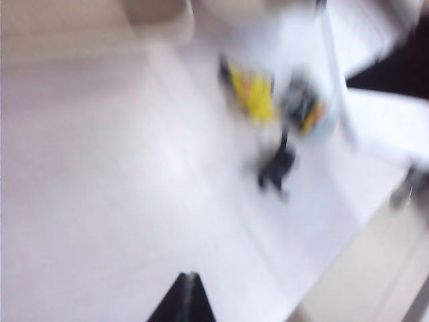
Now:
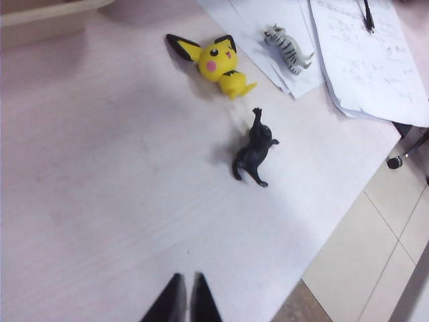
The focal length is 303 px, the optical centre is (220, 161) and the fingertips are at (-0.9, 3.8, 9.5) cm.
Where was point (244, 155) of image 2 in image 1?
[271, 167]
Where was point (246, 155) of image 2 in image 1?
[272, 167]
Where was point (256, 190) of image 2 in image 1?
[278, 201]
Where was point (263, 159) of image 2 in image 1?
[287, 172]
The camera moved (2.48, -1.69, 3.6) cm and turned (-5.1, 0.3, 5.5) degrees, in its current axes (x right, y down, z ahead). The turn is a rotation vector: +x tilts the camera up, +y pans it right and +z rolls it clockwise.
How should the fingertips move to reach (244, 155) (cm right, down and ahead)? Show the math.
Same point in image 1: (271, 167)
Lens distortion: small
With the camera's turn undone = (271, 167) rotated by (5.1, -0.3, -5.5) degrees = (269, 135)
Shift in x = 269 - 244 = 25 px
Pixels from centre = 269 - 220 = 49 px
Depth = (focal length × move right - pixels from centre × move ahead) / shift = (303 × 2.48 - 49 × 3.6) / 25 = (751.44 - 176.4) / 25 = 575.04 / 25 = 23.0 cm
Right of the camera = (x - centre x) × depth / focal length = (244 - 220) × 23.0 / 303 = 1.8 cm
Down from the camera = (y - centre y) × depth / focal length = (155 - 161) × 23.0 / 303 = -0.5 cm
From the fingertips = (right, down, depth) - fingertips = (1.8, -0.5, 23.0) - (-0.9, 3.8, 9.5) = (2.7, -4.3, 13.5) cm
Between the fingers? no
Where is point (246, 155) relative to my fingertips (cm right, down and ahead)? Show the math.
Same point in image 1: (272, 167)
Lens distortion: small
With the camera's turn undone = (272, 167) rotated by (5.1, -0.3, -5.5) degrees = (270, 135)
Shift in x = 270 - 246 = 24 px
Pixels from centre = 270 - 220 = 50 px
Depth = (focal length × move right - pixels from centre × move ahead) / shift = (303 × 2.48 - 50 × 3.6) / 24 = (751.44 - 180) / 24 = 571.44 / 24 = 23.8 cm
Right of the camera = (x - centre x) × depth / focal length = (246 - 220) × 23.8 / 303 = 2.0 cm
Down from the camera = (y - centre y) × depth / focal length = (155 - 161) × 23.8 / 303 = -0.5 cm
From the fingertips = (right, down, depth) - fingertips = (2.0, -0.5, 23.8) - (-0.9, 3.8, 9.5) = (2.9, -4.3, 14.3) cm
Between the fingers? no
